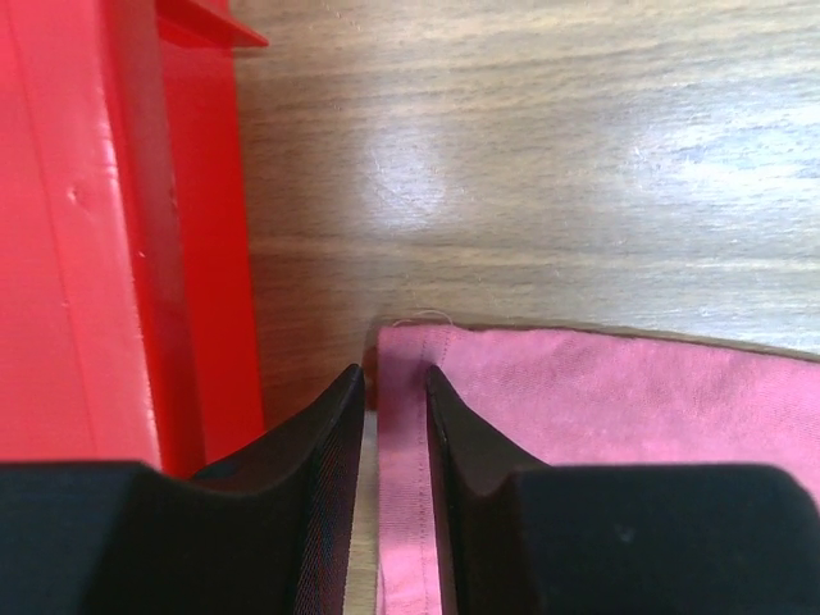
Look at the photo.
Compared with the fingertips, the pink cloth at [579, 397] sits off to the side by 5.7 centimetres right.
